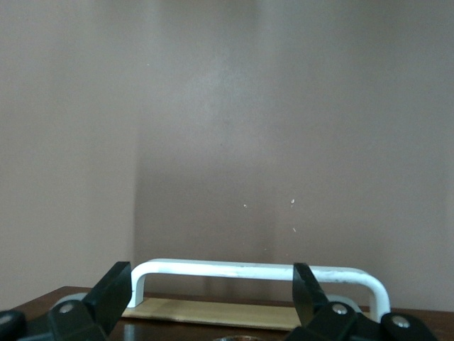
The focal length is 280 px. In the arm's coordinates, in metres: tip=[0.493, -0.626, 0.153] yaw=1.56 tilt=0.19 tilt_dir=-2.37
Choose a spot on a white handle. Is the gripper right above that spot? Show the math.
White handle: pixel (175, 266)
Where the gripper would land: (239, 232)
Gap right in the image: about -0.028 m
Gap up in the image: about 0.001 m
Image right, in the arm's axes = (cos(yaw), sin(yaw)) = (cos(1.56), sin(1.56)) = (0.011, 1.000)
Image up, in the arm's axes = (-sin(yaw), cos(yaw)) = (-1.000, 0.011)
Move = gap right * image right + gap up * image up = -0.028 * (0.011, 1.000) + 0.001 * (-1.000, 0.011) = (-0.001, -0.028) m
Target = tip + move = (0.493, -0.626) + (-0.001, -0.028) = (0.492, -0.654) m
Length of the move = sqrt((-0.001)^2 + (-0.028)^2) = 0.028 m
Lined up (within 0.02 m)? 0.028 >= 0.02, so no
